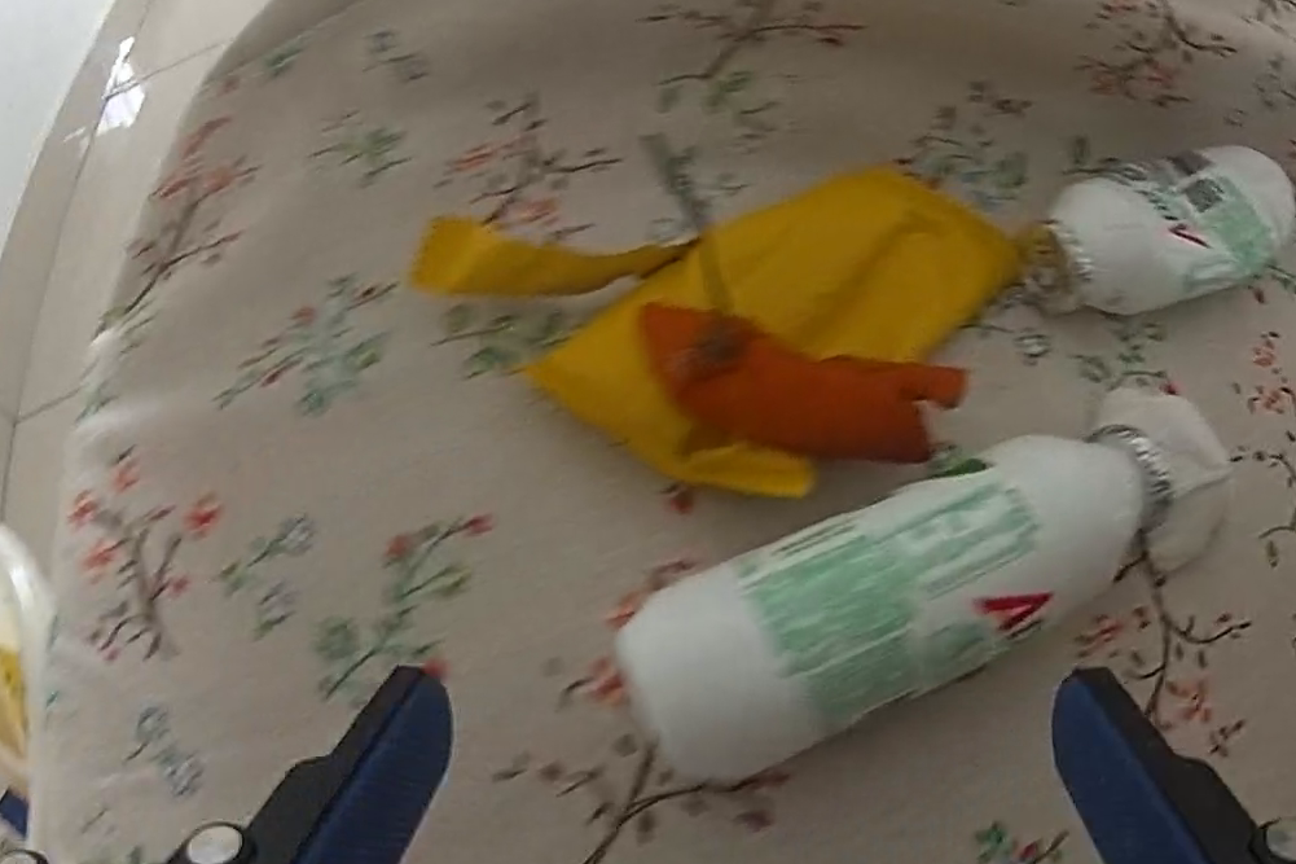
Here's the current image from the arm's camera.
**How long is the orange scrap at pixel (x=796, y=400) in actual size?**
6.0 cm

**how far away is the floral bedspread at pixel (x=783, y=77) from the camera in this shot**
21.5 cm

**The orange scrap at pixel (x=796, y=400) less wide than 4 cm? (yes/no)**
yes

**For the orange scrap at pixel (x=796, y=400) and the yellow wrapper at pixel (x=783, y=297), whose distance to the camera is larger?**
the yellow wrapper

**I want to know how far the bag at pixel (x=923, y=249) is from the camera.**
20.4 cm

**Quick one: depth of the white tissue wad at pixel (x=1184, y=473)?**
16.6 cm

